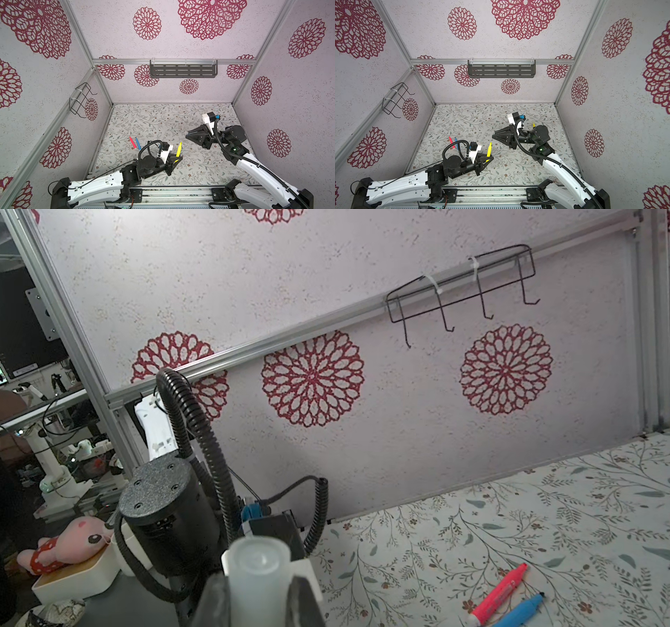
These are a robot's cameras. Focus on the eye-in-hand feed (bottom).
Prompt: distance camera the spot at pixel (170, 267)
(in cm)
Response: 62.2 centimeters, roughly.

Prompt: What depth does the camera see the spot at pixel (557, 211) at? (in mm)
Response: 692 millimeters, roughly.

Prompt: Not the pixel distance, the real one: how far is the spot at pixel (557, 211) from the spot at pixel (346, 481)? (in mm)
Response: Roughly 603 millimeters.

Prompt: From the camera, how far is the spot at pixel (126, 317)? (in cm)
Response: Its depth is about 64.1 centimeters.

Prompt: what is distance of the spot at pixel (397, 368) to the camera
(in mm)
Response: Estimated at 755 millimeters.

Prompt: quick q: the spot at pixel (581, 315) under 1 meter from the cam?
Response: Yes

